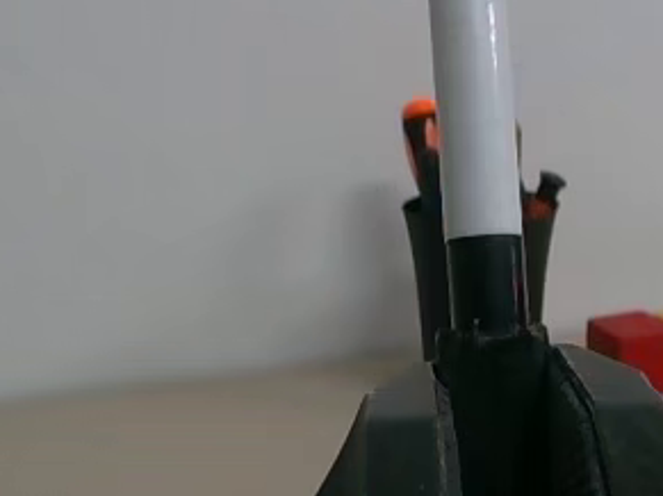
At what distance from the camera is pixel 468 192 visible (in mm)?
102

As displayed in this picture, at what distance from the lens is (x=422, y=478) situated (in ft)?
0.225

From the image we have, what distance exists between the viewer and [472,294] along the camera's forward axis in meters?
0.100

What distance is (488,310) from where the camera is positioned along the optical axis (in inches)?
3.89

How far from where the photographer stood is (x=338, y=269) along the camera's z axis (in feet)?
1.882

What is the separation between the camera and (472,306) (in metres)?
0.100

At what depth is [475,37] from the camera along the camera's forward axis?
103 mm
